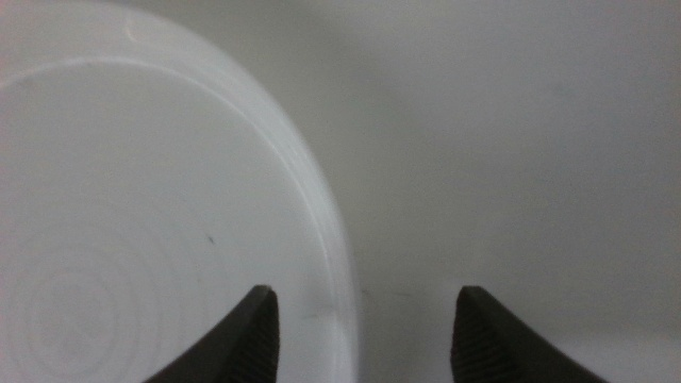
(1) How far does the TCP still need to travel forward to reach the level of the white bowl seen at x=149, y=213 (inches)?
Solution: The white bowl seen at x=149, y=213: 1.6 in.
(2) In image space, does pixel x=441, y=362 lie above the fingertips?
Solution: No.
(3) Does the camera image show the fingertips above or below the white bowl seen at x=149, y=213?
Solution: In the camera image, the fingertips are below the white bowl seen at x=149, y=213.
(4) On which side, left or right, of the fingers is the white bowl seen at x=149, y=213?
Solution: From what I can see, left.
